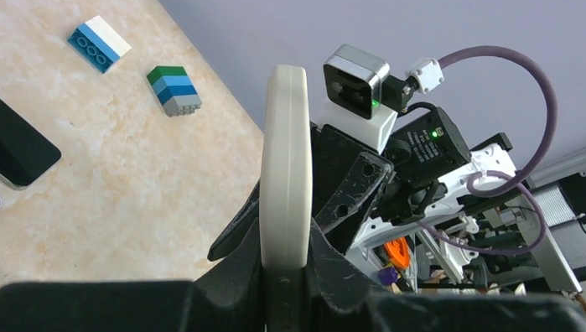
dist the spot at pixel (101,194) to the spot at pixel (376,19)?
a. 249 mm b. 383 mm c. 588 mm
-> c
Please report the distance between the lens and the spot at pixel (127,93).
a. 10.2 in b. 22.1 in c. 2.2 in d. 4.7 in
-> b
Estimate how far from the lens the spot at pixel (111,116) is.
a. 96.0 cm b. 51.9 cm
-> b
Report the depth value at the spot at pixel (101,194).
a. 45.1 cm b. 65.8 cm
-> a
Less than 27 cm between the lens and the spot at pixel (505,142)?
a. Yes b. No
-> b
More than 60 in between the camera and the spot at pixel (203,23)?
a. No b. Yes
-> a
